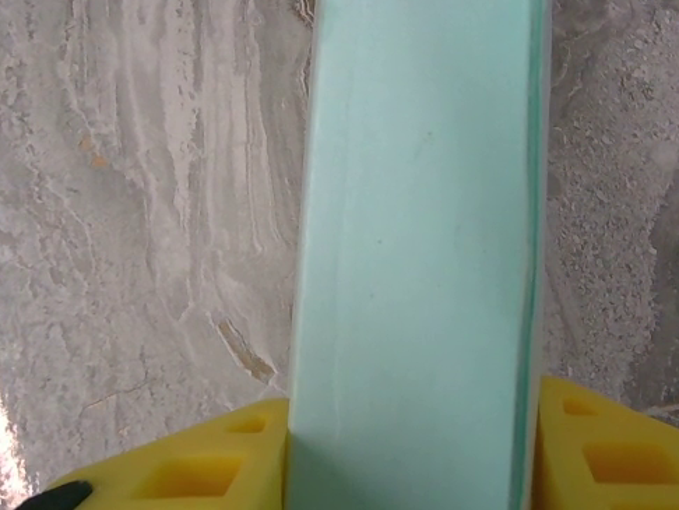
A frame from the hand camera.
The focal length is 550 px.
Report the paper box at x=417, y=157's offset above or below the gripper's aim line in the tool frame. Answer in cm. up: 4
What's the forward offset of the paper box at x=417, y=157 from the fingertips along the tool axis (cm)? 1
